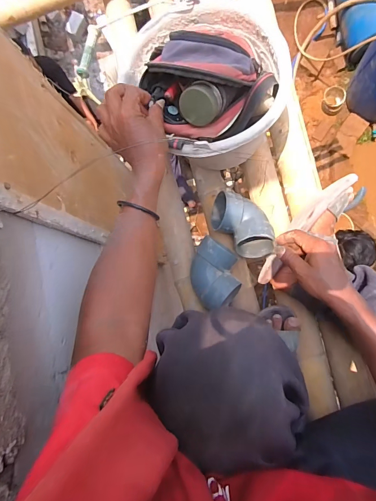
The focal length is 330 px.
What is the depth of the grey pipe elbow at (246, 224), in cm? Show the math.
Opposite edges: (216, 196), (271, 254)
Actual size ≈ 15.7 cm
Size in pixels = √((271 - 216)² + (254 - 196)²) = 80 px
Distance from the camera = focal length · actual size / size in pixels = 330 · 15.7 / 80 = 64.8 cm
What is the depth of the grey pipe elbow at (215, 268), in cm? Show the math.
Opposite edges: (208, 235), (208, 310)
Actual size ≈ 14.5 cm
Size in pixels = 310 - 235 = 75 px
Distance from the camera = focal length · actual size / size in pixels = 330 · 14.5 / 75 = 63.8 cm
